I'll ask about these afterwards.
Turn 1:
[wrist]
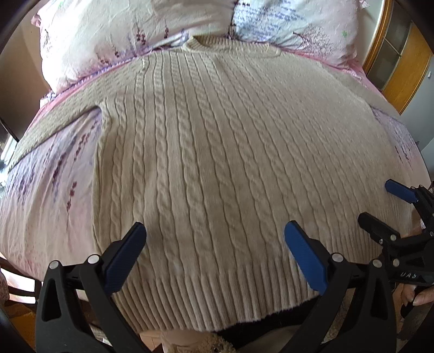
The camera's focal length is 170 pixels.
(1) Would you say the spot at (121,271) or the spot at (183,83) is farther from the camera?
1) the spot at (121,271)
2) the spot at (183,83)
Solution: 2
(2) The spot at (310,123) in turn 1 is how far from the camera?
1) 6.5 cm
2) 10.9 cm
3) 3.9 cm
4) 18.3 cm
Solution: 4
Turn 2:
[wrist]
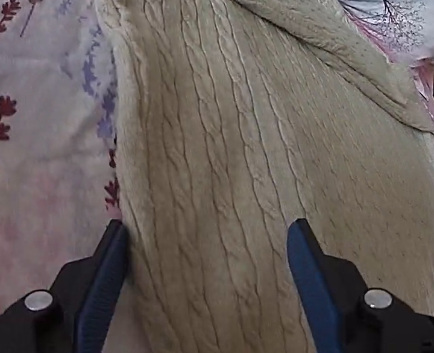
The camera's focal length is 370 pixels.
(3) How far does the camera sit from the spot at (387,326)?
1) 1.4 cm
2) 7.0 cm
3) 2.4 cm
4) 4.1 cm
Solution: 2
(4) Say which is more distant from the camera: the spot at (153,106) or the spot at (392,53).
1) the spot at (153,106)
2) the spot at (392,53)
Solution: 2
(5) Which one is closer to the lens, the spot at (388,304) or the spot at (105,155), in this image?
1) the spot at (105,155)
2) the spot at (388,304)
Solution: 2
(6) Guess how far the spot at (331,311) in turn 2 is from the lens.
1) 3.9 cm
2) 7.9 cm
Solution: 2
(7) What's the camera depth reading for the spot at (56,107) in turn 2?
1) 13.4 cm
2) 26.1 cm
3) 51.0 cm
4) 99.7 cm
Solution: 1
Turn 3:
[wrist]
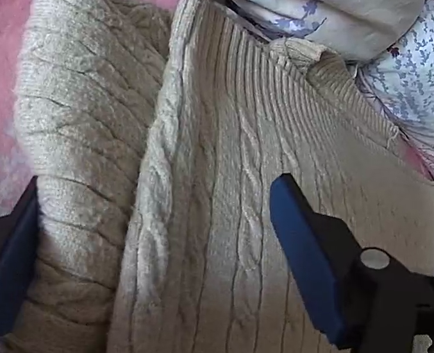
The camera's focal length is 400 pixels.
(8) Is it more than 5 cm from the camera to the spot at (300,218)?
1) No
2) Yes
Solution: 2
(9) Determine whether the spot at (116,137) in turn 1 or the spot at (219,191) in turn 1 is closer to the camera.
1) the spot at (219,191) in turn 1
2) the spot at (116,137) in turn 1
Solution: 1
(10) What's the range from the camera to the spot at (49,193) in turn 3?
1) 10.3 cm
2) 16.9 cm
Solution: 1
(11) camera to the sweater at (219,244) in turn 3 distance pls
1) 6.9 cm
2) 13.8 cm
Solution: 2
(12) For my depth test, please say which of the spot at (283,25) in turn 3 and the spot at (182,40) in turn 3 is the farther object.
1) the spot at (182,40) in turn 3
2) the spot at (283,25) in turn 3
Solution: 2
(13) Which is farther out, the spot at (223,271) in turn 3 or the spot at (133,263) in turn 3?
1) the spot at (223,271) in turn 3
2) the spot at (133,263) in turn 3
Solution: 1
